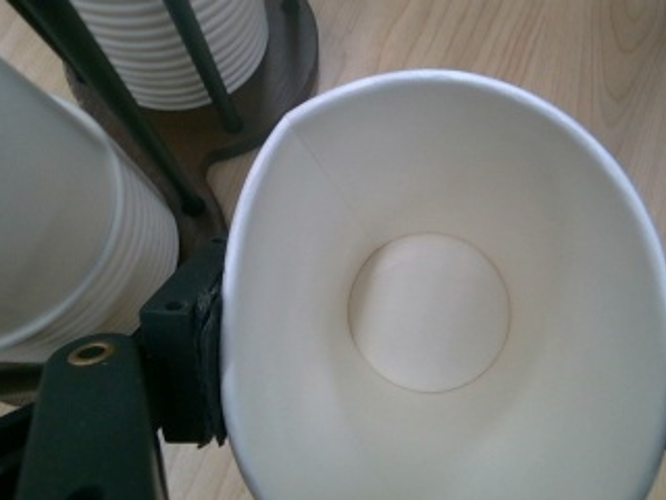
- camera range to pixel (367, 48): 8.4 in
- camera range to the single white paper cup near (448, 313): 4.9 in
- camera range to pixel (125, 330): 6.1 in
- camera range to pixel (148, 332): 2.7 in
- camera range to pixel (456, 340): 4.8 in
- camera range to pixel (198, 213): 7.0 in
